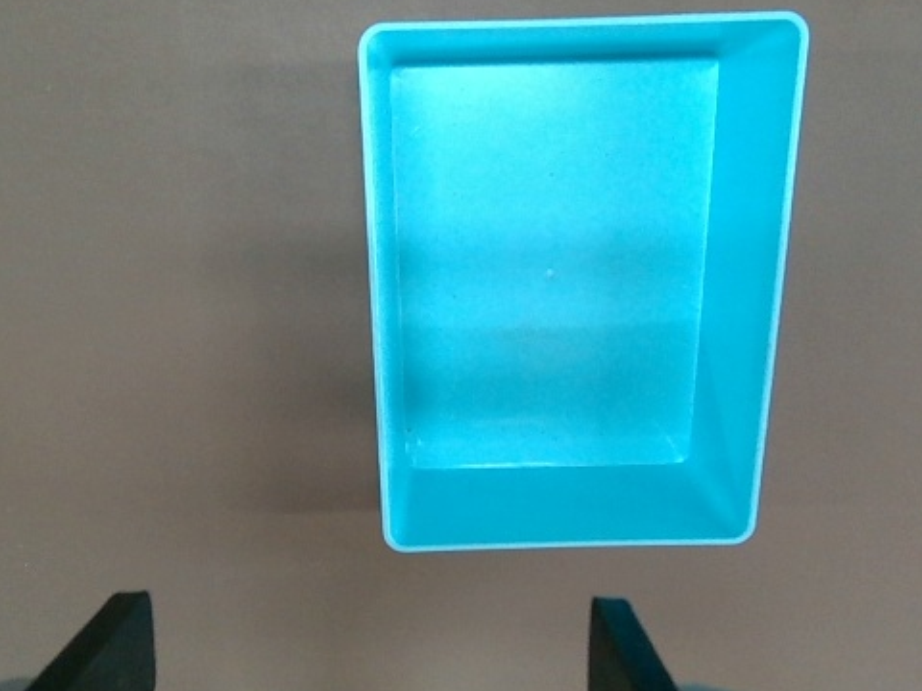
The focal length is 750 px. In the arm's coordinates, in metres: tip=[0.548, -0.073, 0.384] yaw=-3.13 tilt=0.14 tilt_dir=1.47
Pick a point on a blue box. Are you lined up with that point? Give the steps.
Blue box: pixel (763, 286)
Where the gripper would land: (415, 292)
Offset right in the image ≈ 0.210 m
Offset up in the image ≈ 0.018 m
Image right, in the arm's axes = (cos(yaw), sin(yaw)) = (cos(-3.13), sin(-3.13)) = (-1.000, -0.012)
Image up, in the arm's axes = (-sin(yaw), cos(yaw)) = (0.012, -1.000)
Move = offset right * image right + offset up * image up = 0.210 * (-1.000, -0.012) + 0.018 * (0.012, -1.000) = (-0.210, -0.021) m
Target = tip + move = (0.548, -0.073) + (-0.210, -0.021) = (0.338, -0.094) m
Distance to move = sqrt((-0.210)^2 + (-0.021)^2) = 0.211 m
Lined up (within 0.02 m)? 0.211 >= 0.02, so no
